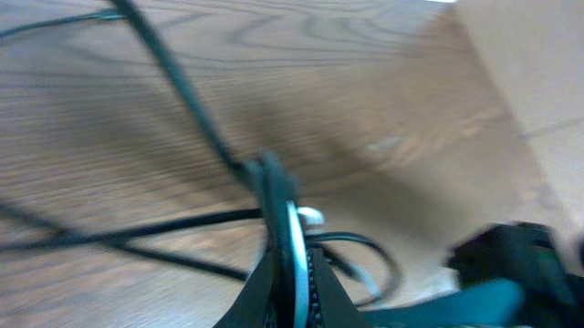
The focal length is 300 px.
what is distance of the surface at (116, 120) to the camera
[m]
It's roughly 0.296m from the lens.
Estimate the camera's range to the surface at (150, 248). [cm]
It's roughly 27.3cm from the lens.
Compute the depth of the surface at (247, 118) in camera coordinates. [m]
Looks like 0.371m.
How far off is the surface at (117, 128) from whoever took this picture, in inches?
Around 11.6in.
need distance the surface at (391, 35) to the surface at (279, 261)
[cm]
Around 63.0cm, point to point.
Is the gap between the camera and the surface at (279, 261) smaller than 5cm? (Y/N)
N
